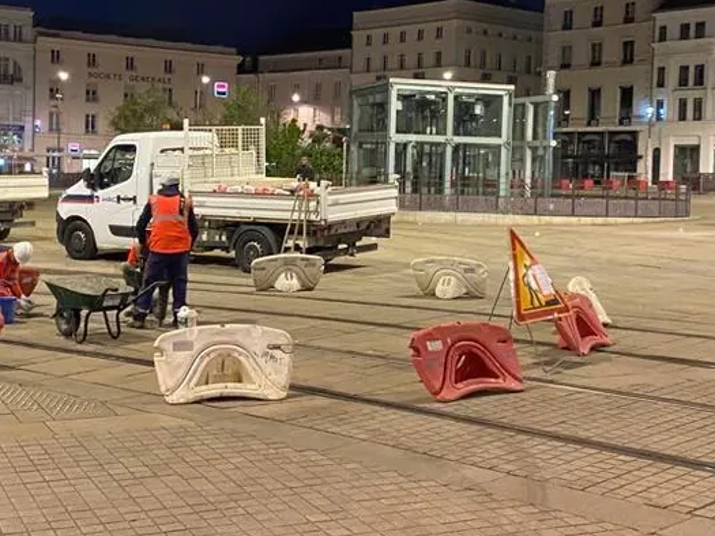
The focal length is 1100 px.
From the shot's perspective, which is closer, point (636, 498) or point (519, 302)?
point (636, 498)

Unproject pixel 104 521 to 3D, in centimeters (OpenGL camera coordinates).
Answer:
(-130, -130, -569)

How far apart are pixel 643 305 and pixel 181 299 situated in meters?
6.52

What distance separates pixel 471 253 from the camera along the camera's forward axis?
23542 millimetres

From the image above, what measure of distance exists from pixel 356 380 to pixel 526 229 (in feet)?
74.5

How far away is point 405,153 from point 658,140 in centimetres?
4579

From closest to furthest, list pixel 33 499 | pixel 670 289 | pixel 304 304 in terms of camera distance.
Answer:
pixel 33 499 < pixel 304 304 < pixel 670 289

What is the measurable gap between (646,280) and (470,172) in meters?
23.1

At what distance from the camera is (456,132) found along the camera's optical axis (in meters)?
40.2

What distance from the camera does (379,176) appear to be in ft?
127

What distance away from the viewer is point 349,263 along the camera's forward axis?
2031cm

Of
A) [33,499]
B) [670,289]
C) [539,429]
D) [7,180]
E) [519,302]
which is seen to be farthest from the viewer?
[7,180]

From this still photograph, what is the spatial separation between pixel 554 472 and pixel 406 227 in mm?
24982

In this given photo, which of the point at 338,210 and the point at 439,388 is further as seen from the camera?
the point at 338,210

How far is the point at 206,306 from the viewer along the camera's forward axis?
13913 millimetres

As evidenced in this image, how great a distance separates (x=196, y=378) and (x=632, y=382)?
3.72 meters

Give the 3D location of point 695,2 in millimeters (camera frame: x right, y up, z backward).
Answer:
(23226, 18388, -76535)

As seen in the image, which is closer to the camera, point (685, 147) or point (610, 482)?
point (610, 482)

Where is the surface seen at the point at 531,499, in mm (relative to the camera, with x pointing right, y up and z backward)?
(974, -1299, -6371)

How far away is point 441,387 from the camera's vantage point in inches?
345

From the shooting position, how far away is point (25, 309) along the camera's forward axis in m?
12.6

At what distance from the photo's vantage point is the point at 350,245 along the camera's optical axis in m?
19.0

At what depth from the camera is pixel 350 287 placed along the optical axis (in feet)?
53.9
